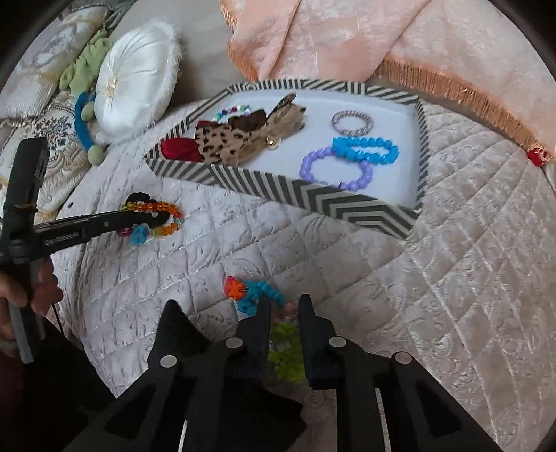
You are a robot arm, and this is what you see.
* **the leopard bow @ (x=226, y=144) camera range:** 20.5 cm
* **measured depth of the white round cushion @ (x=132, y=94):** 32.8 cm
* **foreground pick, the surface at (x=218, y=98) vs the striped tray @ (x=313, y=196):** The striped tray @ (x=313, y=196)
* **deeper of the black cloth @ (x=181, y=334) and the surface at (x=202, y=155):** The surface at (x=202, y=155)
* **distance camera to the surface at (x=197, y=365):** 6.6 cm
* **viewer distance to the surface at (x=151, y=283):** 17.2 cm
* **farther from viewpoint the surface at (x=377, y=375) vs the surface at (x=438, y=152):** The surface at (x=438, y=152)
